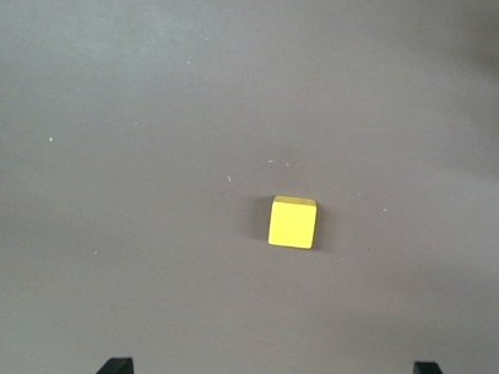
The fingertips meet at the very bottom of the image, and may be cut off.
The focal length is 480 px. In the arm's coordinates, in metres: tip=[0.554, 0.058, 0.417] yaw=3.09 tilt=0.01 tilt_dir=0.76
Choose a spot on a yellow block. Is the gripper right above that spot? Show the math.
Yellow block: pixel (294, 213)
Spot straight below the gripper: (299, 212)
Gap right in the picture: about -0.006 m
Gap up in the picture: about -0.002 m
Picture right, in the arm's axes = (cos(yaw), sin(yaw)) = (cos(3.09), sin(3.09)) = (-0.999, 0.052)
Picture up, in the arm's axes = (-sin(yaw), cos(yaw)) = (-0.052, -0.999)
Move = gap right * picture right + gap up * picture up = -0.006 * (-0.999, 0.052) + (-0.002) * (-0.052, -0.999) = (0.006, 0.002) m
Goal = tip + move = (0.554, 0.058) + (0.006, 0.002) = (0.560, 0.060) m
Distance to move = sqrt(0.006^2 + 0.002^2) = 0.006 m
Lined up (within 0.02 m)? 0.006 < 0.02, so yes
